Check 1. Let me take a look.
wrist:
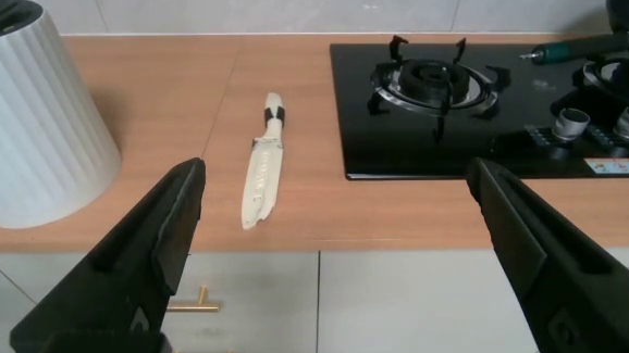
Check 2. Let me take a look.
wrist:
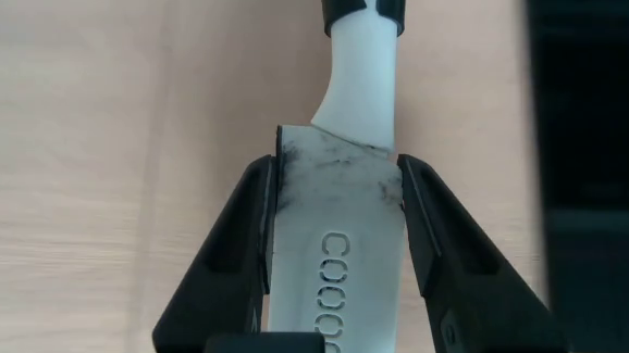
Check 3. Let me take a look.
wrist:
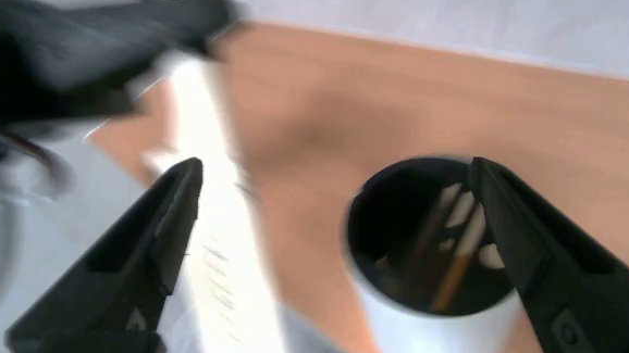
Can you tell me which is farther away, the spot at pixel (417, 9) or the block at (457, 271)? the spot at pixel (417, 9)
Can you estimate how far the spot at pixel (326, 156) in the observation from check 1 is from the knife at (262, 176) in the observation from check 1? 9cm
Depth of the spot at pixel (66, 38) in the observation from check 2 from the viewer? 21cm
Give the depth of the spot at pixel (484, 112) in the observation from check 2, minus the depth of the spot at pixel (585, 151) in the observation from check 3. -30cm
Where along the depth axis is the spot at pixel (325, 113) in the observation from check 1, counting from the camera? 52cm
